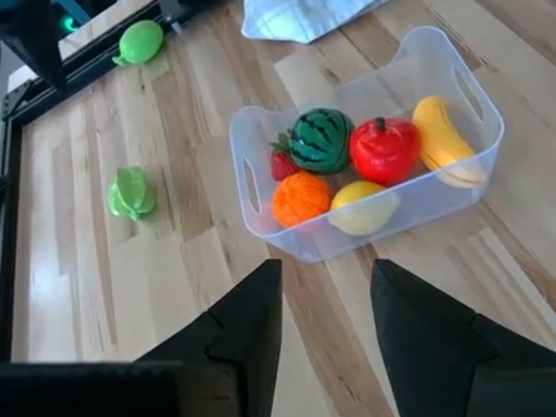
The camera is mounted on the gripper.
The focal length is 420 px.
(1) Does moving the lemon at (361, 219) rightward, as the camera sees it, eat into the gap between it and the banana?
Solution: yes
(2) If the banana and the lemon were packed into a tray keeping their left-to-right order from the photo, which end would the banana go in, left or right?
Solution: right
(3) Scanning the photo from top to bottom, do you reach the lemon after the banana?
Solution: yes
